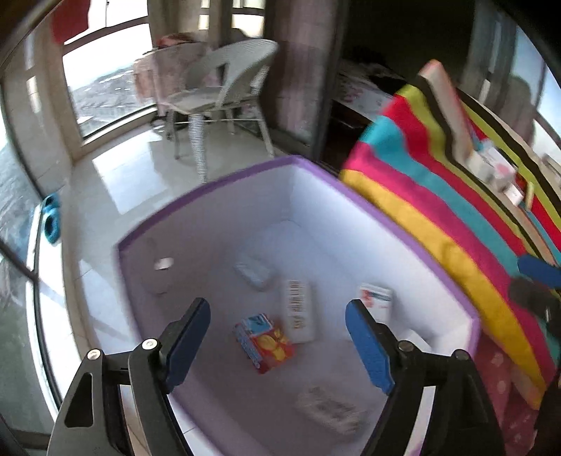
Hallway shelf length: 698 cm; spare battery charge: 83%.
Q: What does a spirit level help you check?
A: Whether a surface is level
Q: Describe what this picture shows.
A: A gripper with black fingers is over a pale bin with a few small items in it, beside a brightly striped cloth, with a chair in the background.
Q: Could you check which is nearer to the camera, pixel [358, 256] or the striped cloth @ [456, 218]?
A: the striped cloth @ [456, 218]
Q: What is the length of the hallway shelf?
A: 698 cm
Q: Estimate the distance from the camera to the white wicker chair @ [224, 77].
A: approx. 106.7 centimeters
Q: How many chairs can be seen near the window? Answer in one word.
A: One
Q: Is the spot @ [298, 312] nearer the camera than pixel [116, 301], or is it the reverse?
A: the spot @ [298, 312]
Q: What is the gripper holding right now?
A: Nothing
